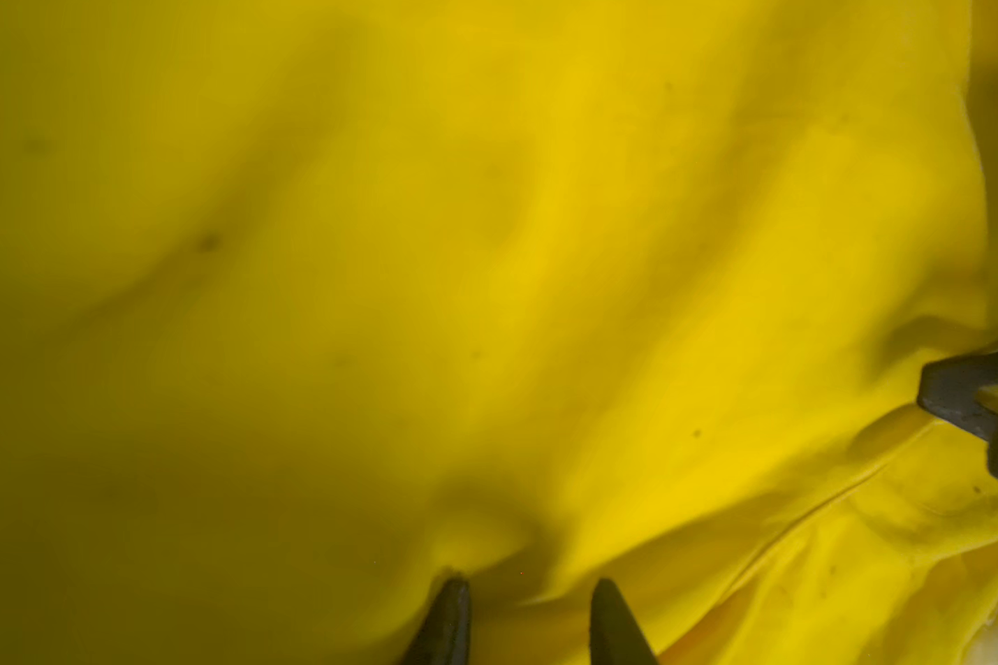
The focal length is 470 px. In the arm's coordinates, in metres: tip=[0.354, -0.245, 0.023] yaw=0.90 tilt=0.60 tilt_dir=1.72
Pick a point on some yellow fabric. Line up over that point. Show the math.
Yellow fabric: at (416, 246)
Spot straight below the gripper: (507, 585)
Error right in the image ≈ -0.020 m
Error up in the image ≈ 0.067 m
Image right, in the arm's axes = (cos(yaw), sin(yaw)) = (cos(0.90), sin(0.90)) = (0.622, 0.783)
Image up, in the arm's axes = (-sin(yaw), cos(yaw)) = (-0.783, 0.622)
Move = error right × image right + error up × image up = -0.020 × (0.622, 0.783) + 0.067 × (-0.783, 0.622) = (-0.065, 0.026) m
Goal = tip + move = (0.354, -0.245) + (-0.065, 0.026) = (0.289, -0.219) m
Length of the move = √((-0.065)² + 0.026²) = 0.070 m
Lined up before the move (within 0.02 m)? 0.070 ≥ 0.02, so no
